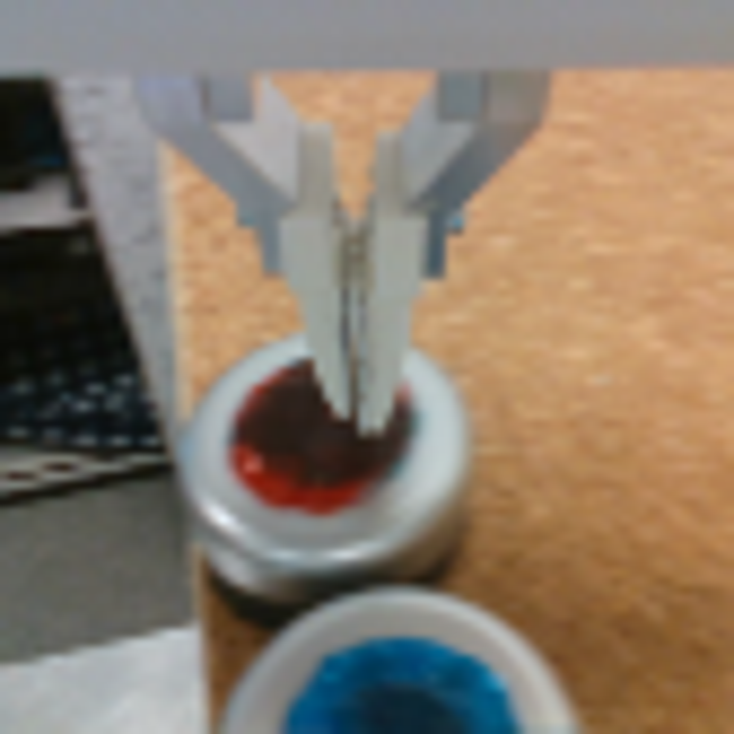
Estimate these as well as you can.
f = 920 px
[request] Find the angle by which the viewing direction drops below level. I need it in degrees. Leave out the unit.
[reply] 50
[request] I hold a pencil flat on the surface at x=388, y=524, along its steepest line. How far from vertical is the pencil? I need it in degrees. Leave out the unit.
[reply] 61
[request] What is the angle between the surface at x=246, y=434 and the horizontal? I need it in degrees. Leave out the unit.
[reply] 14
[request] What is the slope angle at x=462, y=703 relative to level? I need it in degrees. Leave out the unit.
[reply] 4
